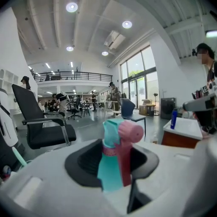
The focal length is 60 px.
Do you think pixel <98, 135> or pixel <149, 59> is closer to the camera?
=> pixel <98, 135>
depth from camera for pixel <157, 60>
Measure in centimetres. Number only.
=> 234
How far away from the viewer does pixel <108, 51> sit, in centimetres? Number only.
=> 415
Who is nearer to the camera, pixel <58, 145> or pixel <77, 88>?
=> pixel <58, 145>
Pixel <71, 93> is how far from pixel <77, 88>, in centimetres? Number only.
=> 133
